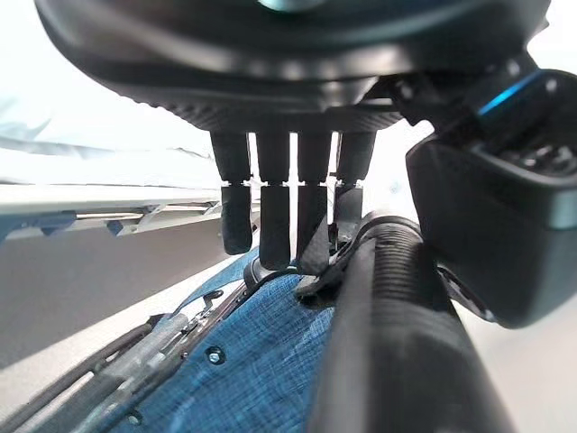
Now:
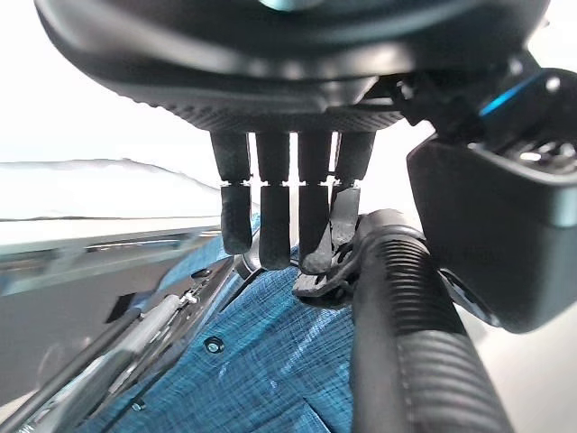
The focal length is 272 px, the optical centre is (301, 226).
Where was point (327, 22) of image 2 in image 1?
on the gripper
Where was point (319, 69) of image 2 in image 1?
on the gripper
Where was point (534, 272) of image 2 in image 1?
on the gripper
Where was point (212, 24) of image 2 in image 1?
on the gripper
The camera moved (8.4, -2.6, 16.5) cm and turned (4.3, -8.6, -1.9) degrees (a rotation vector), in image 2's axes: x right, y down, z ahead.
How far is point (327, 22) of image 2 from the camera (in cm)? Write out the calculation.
In image 1: it moves with the camera, so can't triangulate
Depth by eye ~ 4.7 cm
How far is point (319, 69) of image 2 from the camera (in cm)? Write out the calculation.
In image 1: it moves with the camera, so can't triangulate
Depth by eye ~ 5.5 cm
